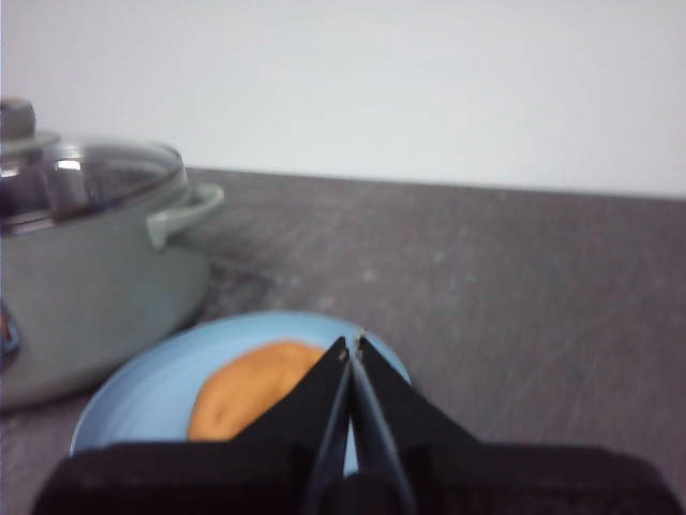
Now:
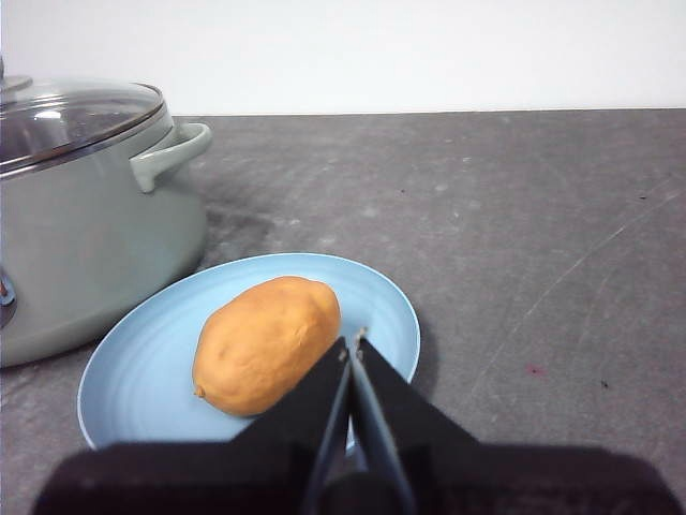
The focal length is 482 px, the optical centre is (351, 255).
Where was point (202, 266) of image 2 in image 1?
[201, 319]
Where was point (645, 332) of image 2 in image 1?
[634, 417]
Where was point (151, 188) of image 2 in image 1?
[163, 246]
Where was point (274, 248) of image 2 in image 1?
[274, 306]
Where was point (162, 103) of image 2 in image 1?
[180, 167]
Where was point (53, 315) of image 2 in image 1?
[53, 362]
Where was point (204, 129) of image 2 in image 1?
[218, 194]
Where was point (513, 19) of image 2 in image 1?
[513, 105]
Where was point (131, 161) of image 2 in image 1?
[147, 222]
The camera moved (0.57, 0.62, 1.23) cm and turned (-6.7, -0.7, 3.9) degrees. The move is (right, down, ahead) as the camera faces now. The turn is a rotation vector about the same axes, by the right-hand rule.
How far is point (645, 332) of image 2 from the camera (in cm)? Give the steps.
In image 1: (634, 417)
Lens distortion: small
With the camera's turn undone = (634, 417) rotated by (6.7, 0.7, -3.9) degrees = (642, 338)
Shift in y = 338 − 332 = 6 px, too small to triangulate
Estimated depth ≈ 30.1 cm
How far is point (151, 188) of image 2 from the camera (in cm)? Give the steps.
In image 1: (163, 246)
Lens distortion: small
With the camera's turn undone = (163, 246) rotated by (6.7, 0.7, -3.9) degrees = (166, 202)
Shift in x = 166 − 151 = 15 px
Pixels from centre = 166 − 351 = -185 px
Depth = (focal length × move right − pixels from centre × move ahead) / shift = (482 × 0.57 − (-185) × 1.23) / 15 = (274.74 − (-227.55)) / 15 = 502.29 / 15 = 33.5 cm
